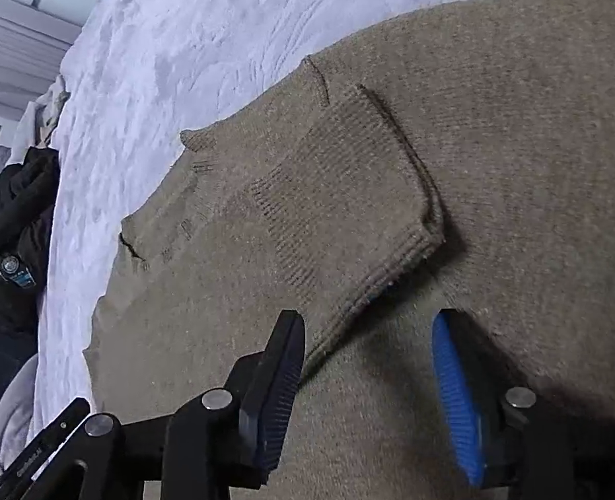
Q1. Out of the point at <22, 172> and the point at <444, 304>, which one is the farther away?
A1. the point at <22, 172>

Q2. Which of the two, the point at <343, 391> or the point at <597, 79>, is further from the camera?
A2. the point at <343, 391>

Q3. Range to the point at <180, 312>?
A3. 24.3 centimeters

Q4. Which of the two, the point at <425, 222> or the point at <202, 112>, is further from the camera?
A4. the point at <202, 112>

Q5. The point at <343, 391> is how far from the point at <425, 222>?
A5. 6.8 centimeters

